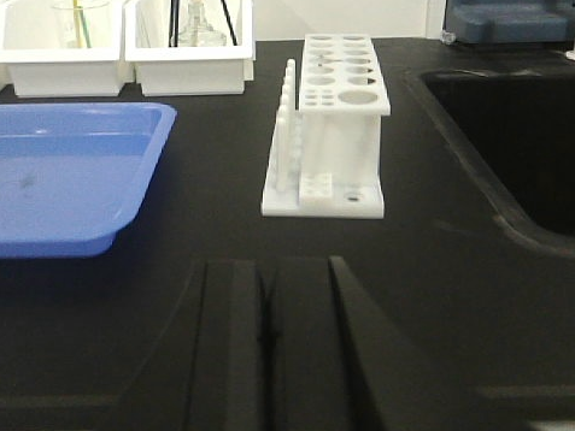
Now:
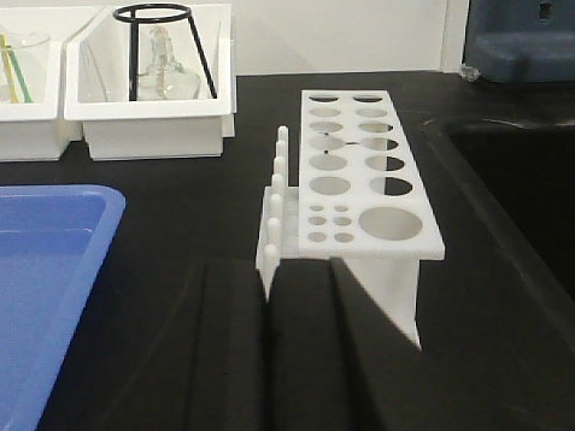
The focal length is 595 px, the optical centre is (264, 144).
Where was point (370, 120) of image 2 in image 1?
[353, 49]
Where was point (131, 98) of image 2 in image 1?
[174, 47]
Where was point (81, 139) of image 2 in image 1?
[133, 81]
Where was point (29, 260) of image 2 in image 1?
[108, 151]
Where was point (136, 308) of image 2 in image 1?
[187, 176]
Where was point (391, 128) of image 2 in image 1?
[367, 53]
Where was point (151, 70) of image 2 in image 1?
[187, 28]
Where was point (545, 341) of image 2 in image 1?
[468, 191]
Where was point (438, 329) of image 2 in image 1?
[396, 186]
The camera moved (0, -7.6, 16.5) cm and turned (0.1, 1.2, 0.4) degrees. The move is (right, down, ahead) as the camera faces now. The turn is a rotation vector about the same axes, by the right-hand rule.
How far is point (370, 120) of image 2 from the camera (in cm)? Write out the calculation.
Match in image 1: (353, 49)
Lens distortion: small
Corrected for the turn = (353, 49) rotated by (-0.1, -1.2, -0.4) degrees = (340, 50)
Shift in y = 50 - 120 = -70 px
Pixels from centre = 50 - 144 = -94 px
Depth = (focal length * move down - pixels from centre * move ahead) / shift = (595 * (-7.6) - (-94) * 16.5) / (-70) = (-4522 - (-1551)) / (-70) = -2971 / (-70) = 42.4 cm
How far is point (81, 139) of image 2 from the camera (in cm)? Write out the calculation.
Match in image 1: (133, 81)
Lens distortion: small
Corrected for the turn = (133, 81) rotated by (-0.1, -1.2, -0.4) degrees = (119, 83)
Shift in y = 83 - 139 = -56 px
Pixels from centre = 83 - 144 = -61 px
Depth = (focal length * move down - pixels from centre * move ahead) / shift = (595 * (-7.6) - (-61) * 16.5) / (-56) = (-4522 - (-1006.5)) / (-56) = -3515.5 / (-56) = 62.8 cm
